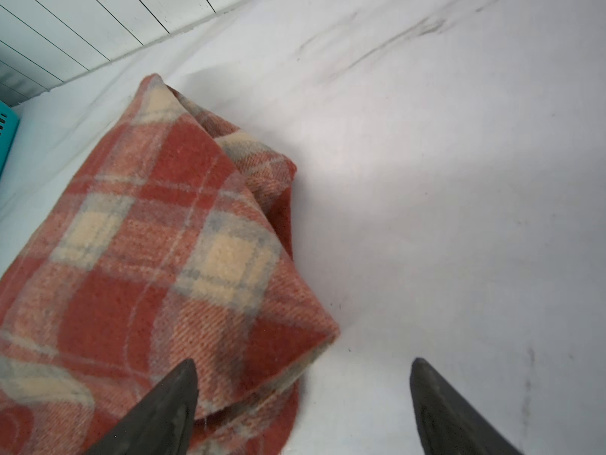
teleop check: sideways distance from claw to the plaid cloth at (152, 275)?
3.2 inches to the left
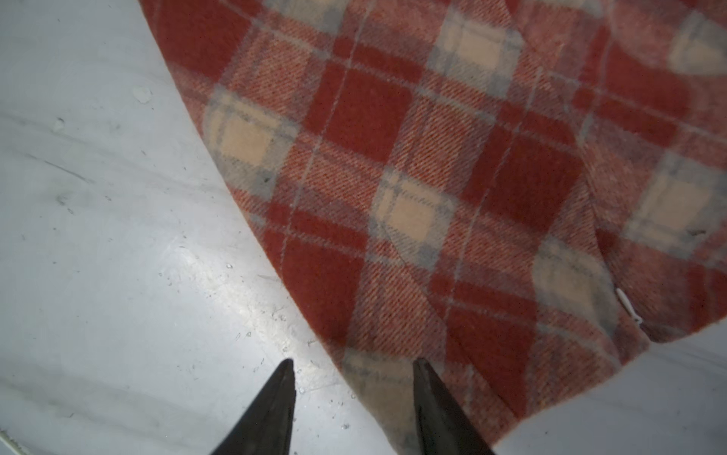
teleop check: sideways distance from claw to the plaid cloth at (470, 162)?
2.3 inches to the right
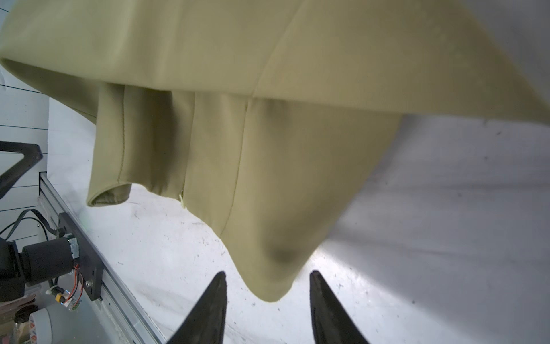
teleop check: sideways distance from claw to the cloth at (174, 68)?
2.0 inches to the left
